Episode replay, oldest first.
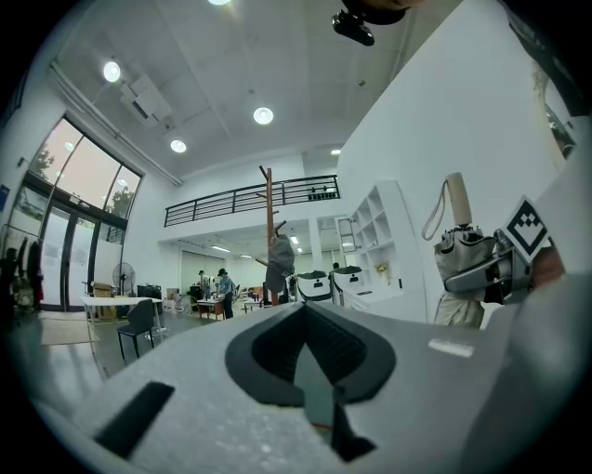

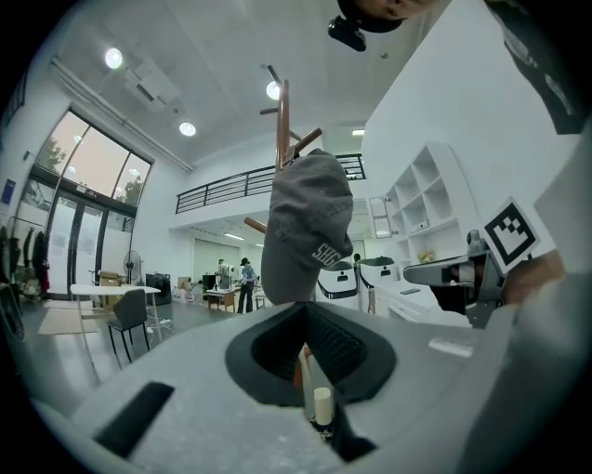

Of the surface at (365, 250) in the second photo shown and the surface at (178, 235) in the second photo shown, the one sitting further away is the surface at (365, 250) in the second photo shown.
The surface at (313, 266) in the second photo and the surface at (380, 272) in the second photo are 2.0 m apart.
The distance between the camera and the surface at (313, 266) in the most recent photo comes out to 0.2 m.
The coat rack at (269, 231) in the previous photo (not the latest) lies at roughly 0.7 m from the camera.
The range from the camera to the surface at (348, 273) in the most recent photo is 1.9 m.
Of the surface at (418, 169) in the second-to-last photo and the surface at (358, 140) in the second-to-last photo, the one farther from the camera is the surface at (358, 140) in the second-to-last photo.
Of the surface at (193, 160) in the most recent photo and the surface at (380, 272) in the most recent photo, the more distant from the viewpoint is the surface at (193, 160) in the most recent photo.
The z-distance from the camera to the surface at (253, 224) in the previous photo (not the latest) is 3.5 m.
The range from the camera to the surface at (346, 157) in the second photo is 3.1 m.
